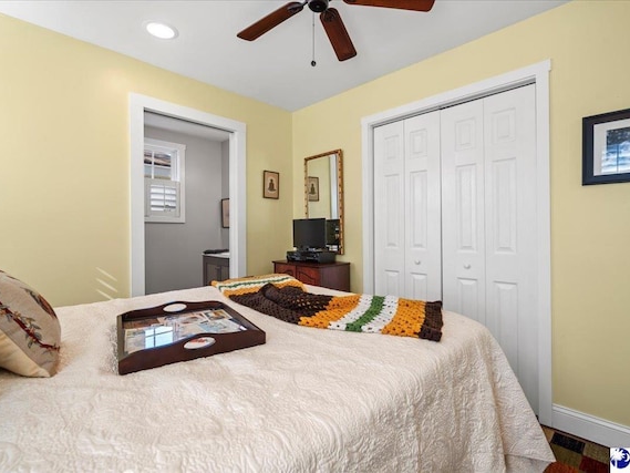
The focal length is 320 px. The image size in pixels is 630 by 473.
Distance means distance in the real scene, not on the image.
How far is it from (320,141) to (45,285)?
8.58ft

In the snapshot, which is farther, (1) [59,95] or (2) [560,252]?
(1) [59,95]

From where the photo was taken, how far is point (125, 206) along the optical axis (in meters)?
2.59

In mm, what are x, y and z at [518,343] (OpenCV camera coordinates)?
(1404, 739, 2109)

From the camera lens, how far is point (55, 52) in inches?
90.5

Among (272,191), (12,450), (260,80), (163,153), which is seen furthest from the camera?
(163,153)

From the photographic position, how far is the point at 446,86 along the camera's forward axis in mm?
2427

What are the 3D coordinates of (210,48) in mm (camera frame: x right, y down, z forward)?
(-786, -1433, 2453)

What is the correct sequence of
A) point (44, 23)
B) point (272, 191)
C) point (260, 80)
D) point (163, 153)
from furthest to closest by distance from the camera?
1. point (163, 153)
2. point (272, 191)
3. point (260, 80)
4. point (44, 23)

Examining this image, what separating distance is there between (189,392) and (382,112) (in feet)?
8.90

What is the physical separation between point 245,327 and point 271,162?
8.78 ft

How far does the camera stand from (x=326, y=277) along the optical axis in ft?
9.56

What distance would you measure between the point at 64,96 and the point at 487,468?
322cm

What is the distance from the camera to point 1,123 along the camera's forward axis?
6.95 feet

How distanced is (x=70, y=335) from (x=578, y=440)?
266 centimetres

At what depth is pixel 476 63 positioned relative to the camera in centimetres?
226

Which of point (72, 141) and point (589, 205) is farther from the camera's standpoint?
point (72, 141)

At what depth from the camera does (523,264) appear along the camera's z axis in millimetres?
2090

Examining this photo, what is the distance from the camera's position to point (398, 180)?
2793 mm

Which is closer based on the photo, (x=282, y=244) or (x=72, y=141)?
(x=72, y=141)

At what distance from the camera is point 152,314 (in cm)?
135

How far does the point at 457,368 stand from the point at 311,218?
2512mm

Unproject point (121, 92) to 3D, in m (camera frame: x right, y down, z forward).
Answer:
(-1.51, -1.13, 2.56)
